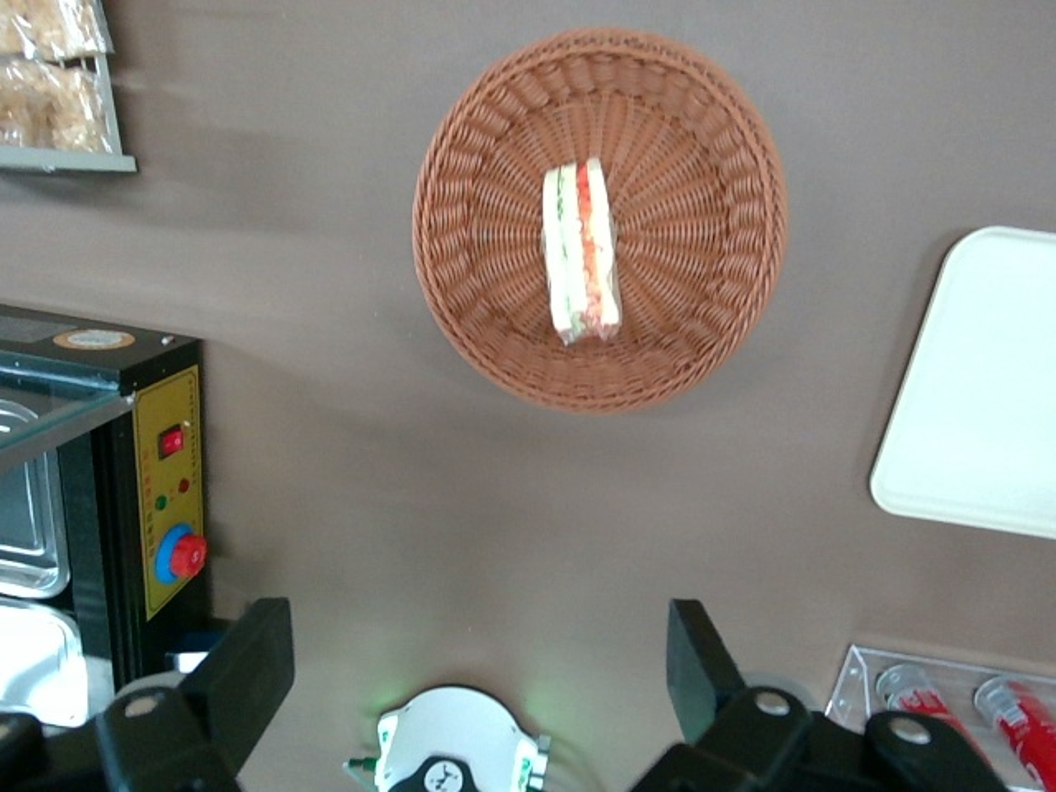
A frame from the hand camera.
1. Planning a pinch grasp: is the sandwich narrower than the 10 cm finger gap? Answer yes or no.
Yes
2. Kindly provide the distance between the sandwich located at (581, 248) and the basket located at (459, 248). Round it.
Approximately 12 cm
